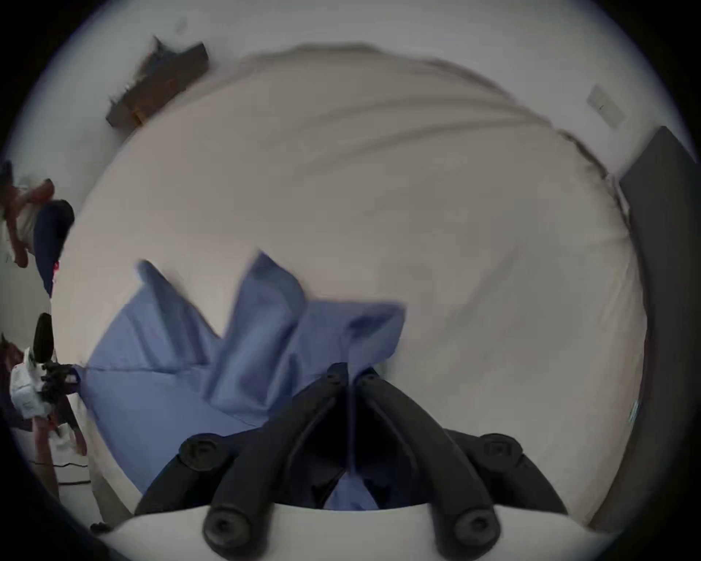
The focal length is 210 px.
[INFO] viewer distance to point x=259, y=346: 16.4 centimetres
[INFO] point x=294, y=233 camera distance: 20.7 centimetres
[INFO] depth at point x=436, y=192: 22.0 centimetres
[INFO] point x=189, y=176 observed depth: 25.8 centimetres
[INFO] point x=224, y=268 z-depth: 19.8 centimetres
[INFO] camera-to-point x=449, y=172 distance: 23.2 centimetres
